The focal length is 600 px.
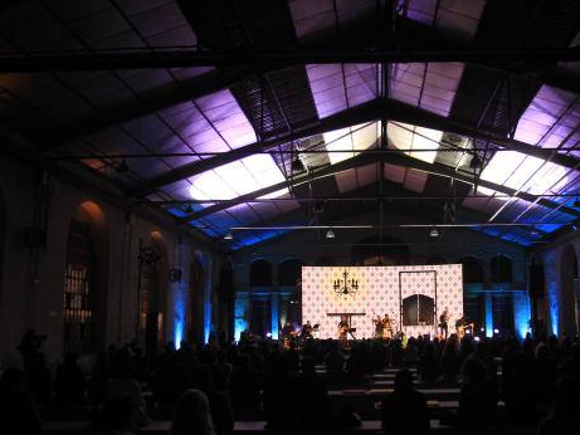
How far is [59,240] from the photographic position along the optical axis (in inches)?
464

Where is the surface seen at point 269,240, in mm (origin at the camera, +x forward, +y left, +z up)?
(24434, 781, -946)

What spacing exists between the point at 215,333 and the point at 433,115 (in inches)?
446

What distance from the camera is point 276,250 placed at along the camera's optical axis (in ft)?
79.6

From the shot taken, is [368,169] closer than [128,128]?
No

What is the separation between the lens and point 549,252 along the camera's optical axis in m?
21.1

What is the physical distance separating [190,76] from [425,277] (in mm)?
13183

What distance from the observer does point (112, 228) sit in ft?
46.2

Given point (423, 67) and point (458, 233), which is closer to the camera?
point (423, 67)

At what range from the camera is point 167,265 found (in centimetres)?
1749

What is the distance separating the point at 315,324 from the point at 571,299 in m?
8.99

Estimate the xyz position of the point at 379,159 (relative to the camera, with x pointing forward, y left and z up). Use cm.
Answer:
(1780, -267, 175)

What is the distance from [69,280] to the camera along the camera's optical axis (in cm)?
1271

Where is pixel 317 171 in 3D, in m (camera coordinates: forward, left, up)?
(17.38, -0.81, 1.32)

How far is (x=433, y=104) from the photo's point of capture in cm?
1319

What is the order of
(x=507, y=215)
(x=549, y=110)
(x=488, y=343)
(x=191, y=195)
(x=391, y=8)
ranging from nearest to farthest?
(x=391, y=8)
(x=549, y=110)
(x=488, y=343)
(x=191, y=195)
(x=507, y=215)

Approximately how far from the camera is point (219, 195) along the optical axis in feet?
57.9

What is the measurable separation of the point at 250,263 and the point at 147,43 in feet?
52.5

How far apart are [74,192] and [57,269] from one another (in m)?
1.60

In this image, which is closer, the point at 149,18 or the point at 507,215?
the point at 149,18

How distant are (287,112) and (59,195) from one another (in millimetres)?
4729

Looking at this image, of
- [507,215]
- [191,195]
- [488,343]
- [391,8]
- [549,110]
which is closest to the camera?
[391,8]

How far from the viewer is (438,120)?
13.6 metres
